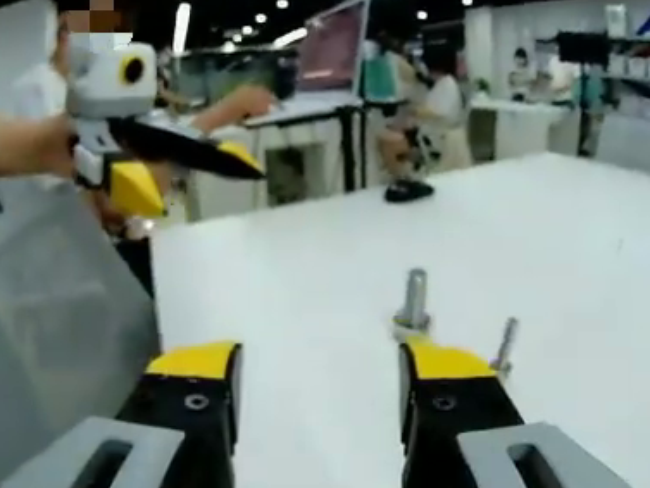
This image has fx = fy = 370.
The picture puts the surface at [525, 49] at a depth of 352.5 cm.
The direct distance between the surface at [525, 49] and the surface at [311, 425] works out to 478.4 cm.
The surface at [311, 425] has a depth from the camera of 23.6 cm.
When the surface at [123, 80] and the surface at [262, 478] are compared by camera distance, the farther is the surface at [123, 80].
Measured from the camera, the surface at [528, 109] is 266.6 cm away.
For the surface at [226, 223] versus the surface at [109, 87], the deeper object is the surface at [226, 223].
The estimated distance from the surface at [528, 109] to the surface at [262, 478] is 331.4 cm.
